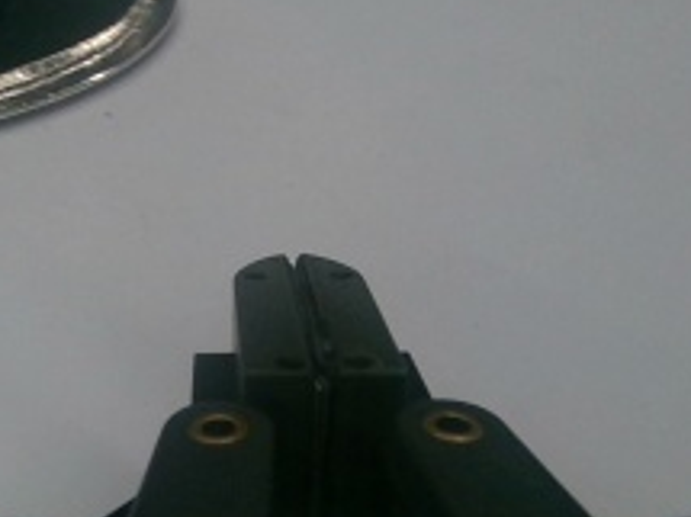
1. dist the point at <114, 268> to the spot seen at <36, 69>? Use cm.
8.4 centimeters.
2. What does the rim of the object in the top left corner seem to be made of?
It looks like shiny silver metal or a metallic foil-like material.
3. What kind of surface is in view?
A plain, pale grey or white surface
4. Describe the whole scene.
A dark gripper with its two jaws nearly closed reaches up from the bottom of the view over a plain, pale surface. In the top left corner, part of a dark object with a shiny silvery rim is visible. The rest of the surface is mostly bare.
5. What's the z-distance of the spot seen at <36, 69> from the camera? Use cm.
21.0 centimeters.
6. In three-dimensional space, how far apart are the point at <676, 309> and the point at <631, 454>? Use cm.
4.4 centimeters.
